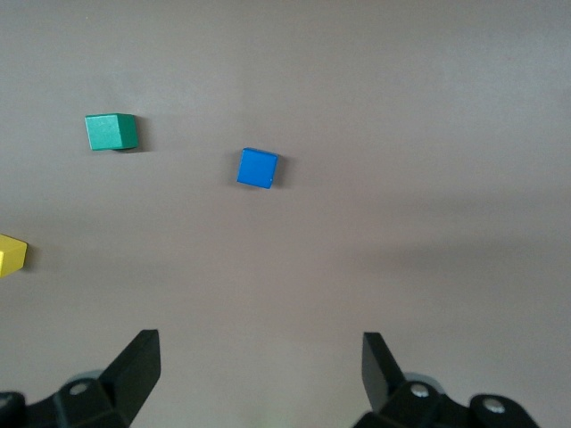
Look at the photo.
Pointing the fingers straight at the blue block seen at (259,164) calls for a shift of one inch left and four inches up.
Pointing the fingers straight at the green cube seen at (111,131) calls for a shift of nine inches left and six inches up.
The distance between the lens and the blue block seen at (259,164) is nineteen inches.
